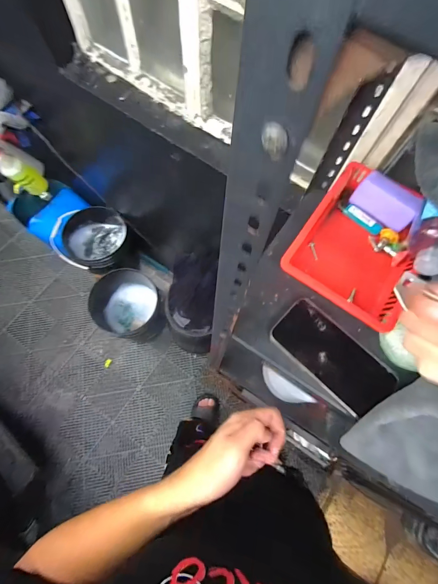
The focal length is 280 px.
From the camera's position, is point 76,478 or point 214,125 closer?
point 214,125

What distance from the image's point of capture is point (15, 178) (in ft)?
3.61

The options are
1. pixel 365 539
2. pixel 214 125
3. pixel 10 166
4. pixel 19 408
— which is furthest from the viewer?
pixel 19 408

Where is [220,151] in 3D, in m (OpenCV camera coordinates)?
(0.003, -0.330, 0.656)

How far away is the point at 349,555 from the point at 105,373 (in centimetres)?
143.5

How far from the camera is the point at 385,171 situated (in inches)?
19.57

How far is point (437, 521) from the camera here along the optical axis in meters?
0.66

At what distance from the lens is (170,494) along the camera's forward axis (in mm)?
291

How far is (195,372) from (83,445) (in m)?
0.64

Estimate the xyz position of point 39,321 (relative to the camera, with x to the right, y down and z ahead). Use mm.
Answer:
(-1038, 172, 1626)

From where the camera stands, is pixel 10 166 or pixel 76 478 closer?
pixel 10 166

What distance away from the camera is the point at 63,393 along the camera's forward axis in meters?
1.50

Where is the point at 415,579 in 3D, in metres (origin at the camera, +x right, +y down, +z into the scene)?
(0.872, 1.275, 1.245)

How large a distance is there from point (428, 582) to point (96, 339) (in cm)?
195.8

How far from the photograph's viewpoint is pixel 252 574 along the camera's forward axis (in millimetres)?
554

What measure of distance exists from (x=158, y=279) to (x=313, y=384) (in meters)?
1.44

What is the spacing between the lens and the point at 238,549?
585 mm

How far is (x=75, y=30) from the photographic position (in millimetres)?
664

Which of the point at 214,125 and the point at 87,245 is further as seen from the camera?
the point at 87,245

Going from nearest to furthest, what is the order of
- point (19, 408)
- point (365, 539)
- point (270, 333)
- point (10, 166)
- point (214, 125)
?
point (270, 333) < point (214, 125) < point (10, 166) < point (365, 539) < point (19, 408)

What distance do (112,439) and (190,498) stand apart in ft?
4.43

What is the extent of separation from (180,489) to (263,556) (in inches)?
17.62

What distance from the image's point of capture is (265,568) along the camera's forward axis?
0.55 m
